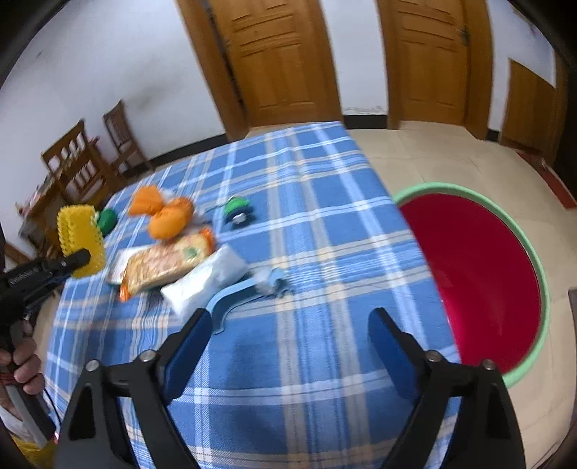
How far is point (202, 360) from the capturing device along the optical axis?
0.472 feet

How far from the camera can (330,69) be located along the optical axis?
1130 millimetres

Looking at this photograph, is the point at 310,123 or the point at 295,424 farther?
the point at 310,123

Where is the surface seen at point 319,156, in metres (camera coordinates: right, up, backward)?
(0.040, 0.128, -0.278)

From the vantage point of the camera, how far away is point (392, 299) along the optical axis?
0.141m

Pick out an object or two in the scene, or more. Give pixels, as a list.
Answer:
- yellow foam net (78, 235)

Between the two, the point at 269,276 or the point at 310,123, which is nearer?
the point at 269,276

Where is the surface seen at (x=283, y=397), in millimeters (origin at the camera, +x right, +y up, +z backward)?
(-4, -92, -118)

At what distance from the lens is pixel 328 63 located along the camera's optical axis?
110.0 centimetres

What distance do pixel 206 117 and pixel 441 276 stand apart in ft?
6.483

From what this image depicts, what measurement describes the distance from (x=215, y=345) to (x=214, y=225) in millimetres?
134

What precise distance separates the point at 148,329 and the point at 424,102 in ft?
7.160

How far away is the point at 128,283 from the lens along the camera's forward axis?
0.539 ft

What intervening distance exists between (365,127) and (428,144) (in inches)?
20.07

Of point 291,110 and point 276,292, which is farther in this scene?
point 291,110

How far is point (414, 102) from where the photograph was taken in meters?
1.339

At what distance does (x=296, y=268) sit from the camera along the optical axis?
0.176 meters

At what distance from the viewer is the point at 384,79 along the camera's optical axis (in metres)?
1.113
